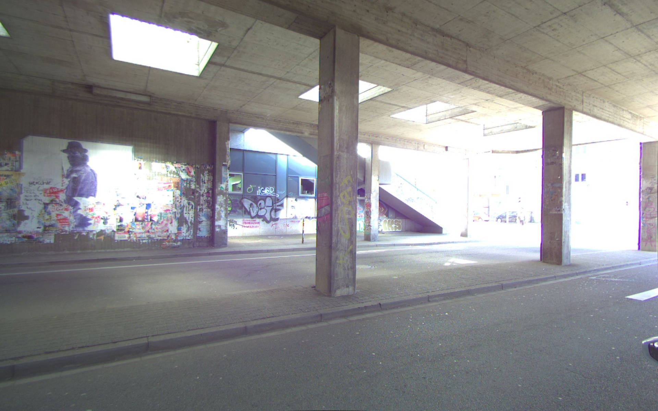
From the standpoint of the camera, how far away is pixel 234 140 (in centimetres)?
1613

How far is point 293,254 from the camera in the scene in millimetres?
10727

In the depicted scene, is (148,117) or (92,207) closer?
(92,207)

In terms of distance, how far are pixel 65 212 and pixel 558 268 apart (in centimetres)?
1359

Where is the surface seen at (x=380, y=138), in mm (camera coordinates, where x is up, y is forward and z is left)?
(3235, 16228, -2354)

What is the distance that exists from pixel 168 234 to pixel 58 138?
4.13 meters

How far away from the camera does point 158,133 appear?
1143 cm

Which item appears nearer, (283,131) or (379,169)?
(283,131)

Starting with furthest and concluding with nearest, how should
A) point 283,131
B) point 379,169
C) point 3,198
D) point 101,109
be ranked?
point 379,169 > point 283,131 > point 101,109 > point 3,198

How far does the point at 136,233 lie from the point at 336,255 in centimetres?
873

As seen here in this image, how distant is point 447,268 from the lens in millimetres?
7668

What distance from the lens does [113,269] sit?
787cm

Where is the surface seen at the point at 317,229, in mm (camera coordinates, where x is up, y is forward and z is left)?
(-338, 5453, 224)

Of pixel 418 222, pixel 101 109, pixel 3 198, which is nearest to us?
pixel 3 198

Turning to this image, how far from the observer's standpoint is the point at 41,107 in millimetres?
9803

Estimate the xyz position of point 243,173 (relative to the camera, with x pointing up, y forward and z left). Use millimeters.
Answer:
(1636, 16503, 4288)

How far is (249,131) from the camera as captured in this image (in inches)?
650

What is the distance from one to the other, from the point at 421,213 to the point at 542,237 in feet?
36.6

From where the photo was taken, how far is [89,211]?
411 inches

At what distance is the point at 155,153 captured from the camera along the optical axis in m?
11.4

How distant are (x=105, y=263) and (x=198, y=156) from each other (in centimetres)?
472

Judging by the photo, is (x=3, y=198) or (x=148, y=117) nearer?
(x=3, y=198)

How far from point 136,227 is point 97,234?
107 cm
